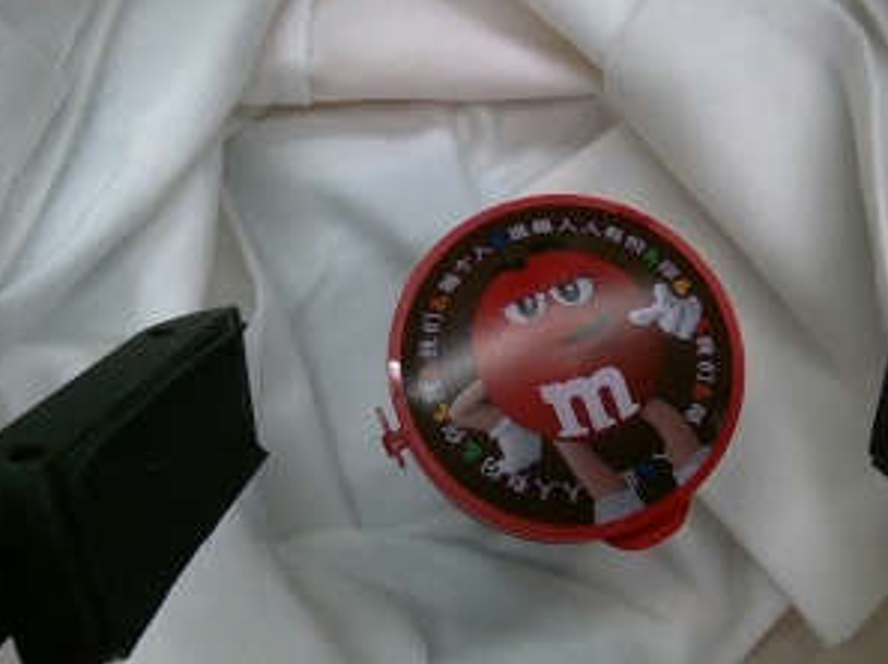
width across the round red tin at column 566, row 336:
6.3 cm.
